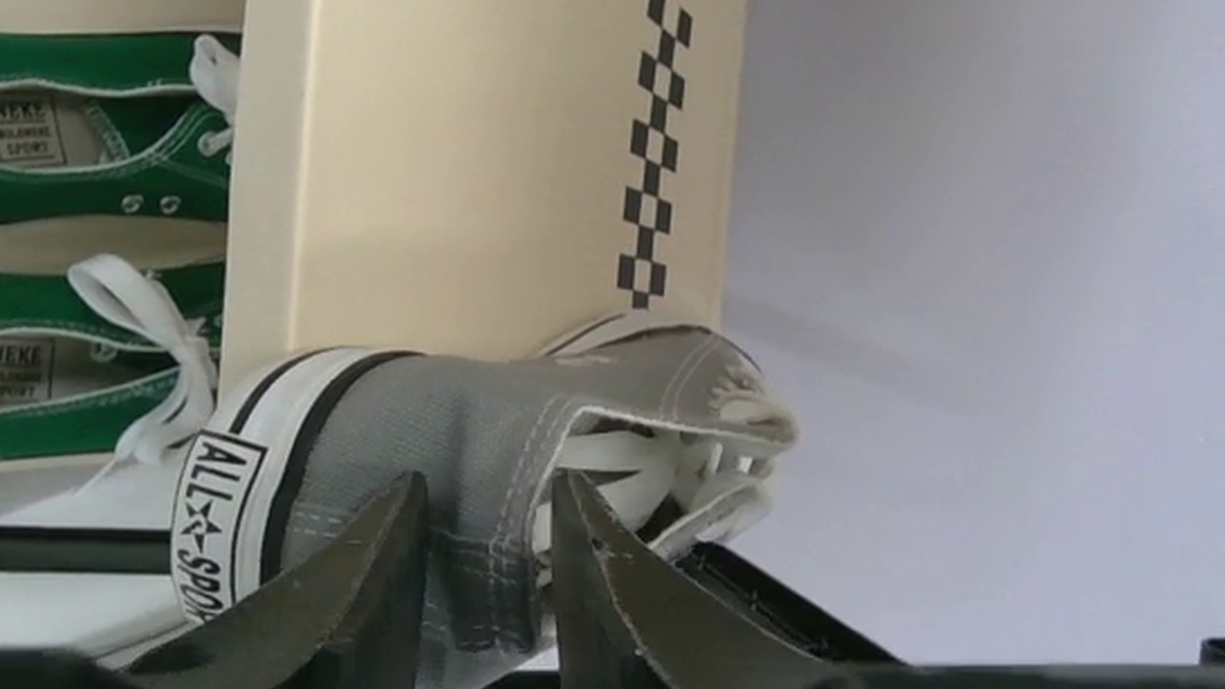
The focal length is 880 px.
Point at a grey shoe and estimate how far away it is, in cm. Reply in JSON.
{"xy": [701, 467], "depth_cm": 20.6}
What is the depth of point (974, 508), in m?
0.47
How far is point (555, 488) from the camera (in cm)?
13.7
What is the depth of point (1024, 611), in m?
0.47
